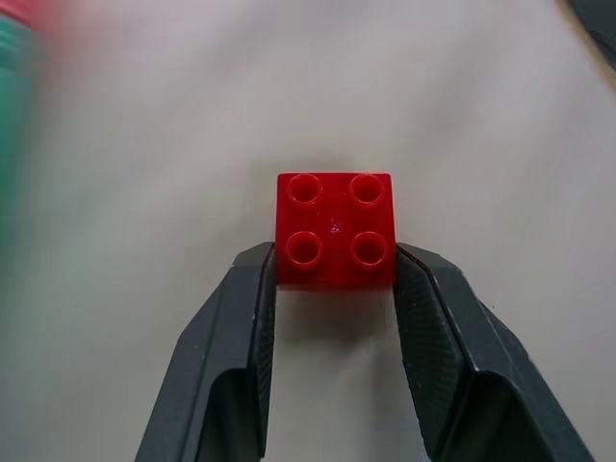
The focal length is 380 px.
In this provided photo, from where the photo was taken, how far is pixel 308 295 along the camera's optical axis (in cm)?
11.5

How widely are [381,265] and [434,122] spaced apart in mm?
72

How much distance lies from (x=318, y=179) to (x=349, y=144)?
0.04 meters

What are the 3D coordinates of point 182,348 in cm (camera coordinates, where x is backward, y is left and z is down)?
(-6.2, 2.0, 1.9)

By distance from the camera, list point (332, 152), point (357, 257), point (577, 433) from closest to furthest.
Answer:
point (577, 433)
point (357, 257)
point (332, 152)

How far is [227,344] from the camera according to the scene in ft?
0.20

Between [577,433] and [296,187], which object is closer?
[577,433]

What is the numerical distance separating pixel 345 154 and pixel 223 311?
81 mm

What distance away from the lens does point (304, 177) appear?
0.315ft

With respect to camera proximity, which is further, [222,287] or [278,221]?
[278,221]

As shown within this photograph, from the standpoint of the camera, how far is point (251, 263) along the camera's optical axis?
0.08 m

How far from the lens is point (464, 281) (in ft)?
0.23

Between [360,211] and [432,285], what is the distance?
28 mm

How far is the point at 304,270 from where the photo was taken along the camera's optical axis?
0.09 metres

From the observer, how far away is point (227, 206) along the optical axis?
131 mm

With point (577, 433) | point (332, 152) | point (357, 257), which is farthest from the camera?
point (332, 152)

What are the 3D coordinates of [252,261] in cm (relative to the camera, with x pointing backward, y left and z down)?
(-7.8, 1.1, 0.6)

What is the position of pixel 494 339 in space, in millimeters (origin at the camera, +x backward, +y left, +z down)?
(-62, -31, 17)

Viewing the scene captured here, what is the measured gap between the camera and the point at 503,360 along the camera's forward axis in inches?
2.32

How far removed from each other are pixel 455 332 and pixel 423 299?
0.01 m

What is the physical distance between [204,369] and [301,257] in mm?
39

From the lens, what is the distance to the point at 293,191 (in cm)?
9.6

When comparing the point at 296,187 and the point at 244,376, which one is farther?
the point at 296,187
